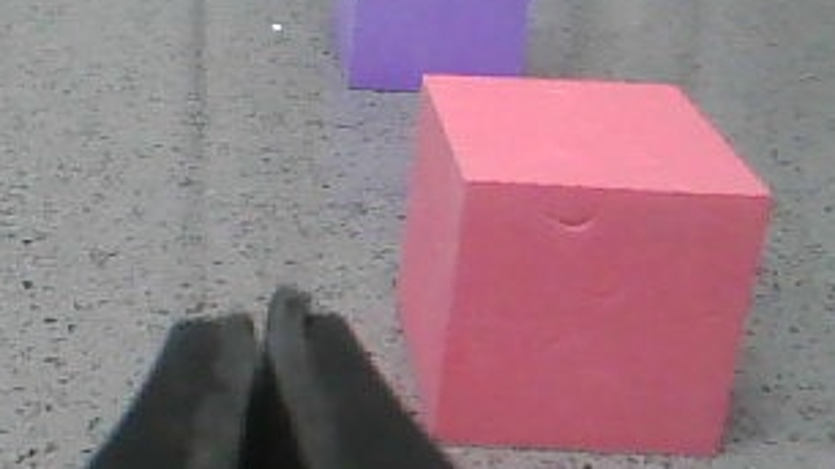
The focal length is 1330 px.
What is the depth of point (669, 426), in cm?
27.3
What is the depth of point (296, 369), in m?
0.106
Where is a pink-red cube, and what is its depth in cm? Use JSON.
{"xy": [585, 222], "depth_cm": 25.6}
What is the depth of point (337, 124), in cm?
43.8
